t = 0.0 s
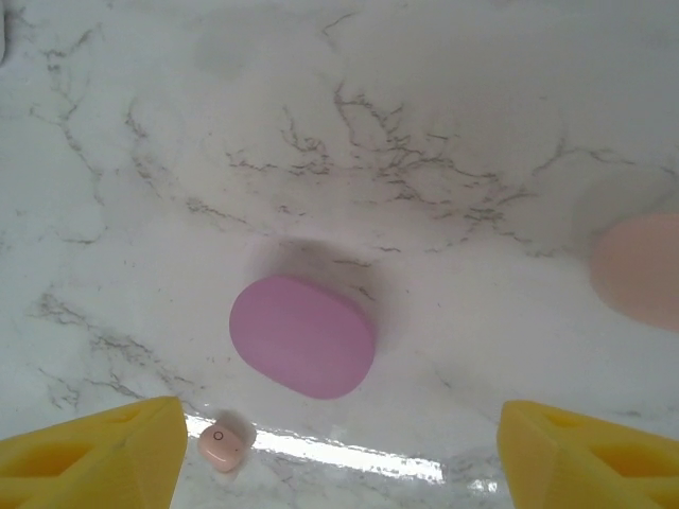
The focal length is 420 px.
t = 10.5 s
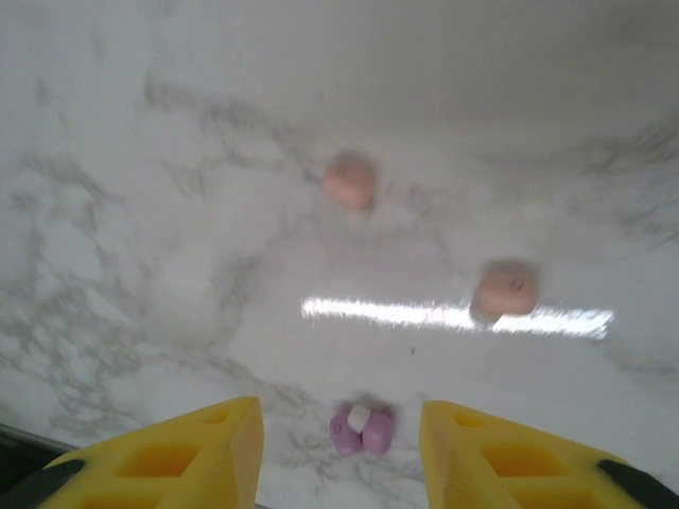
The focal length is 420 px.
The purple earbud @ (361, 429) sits two hundred eight millimetres from the camera.
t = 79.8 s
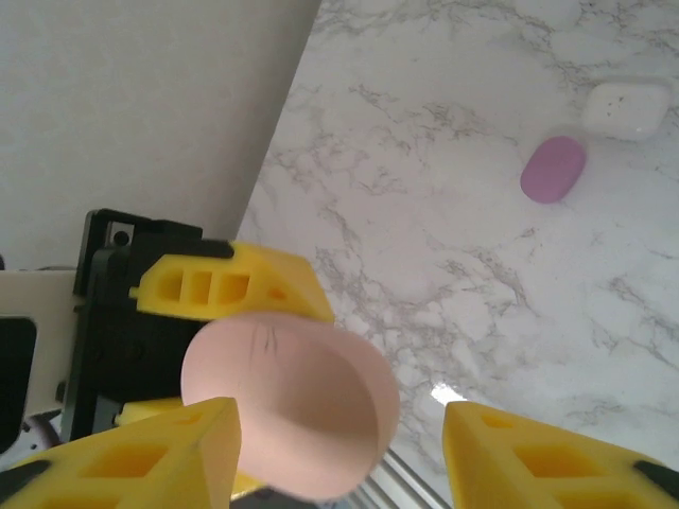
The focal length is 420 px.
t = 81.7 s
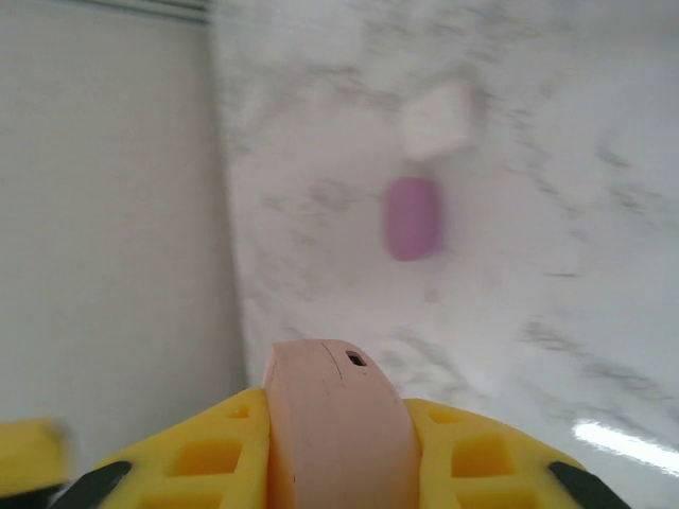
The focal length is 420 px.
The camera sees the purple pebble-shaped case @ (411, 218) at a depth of two hundred eighty-three millimetres.
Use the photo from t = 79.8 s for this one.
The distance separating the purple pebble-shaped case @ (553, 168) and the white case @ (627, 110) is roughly sixty-eight millimetres.
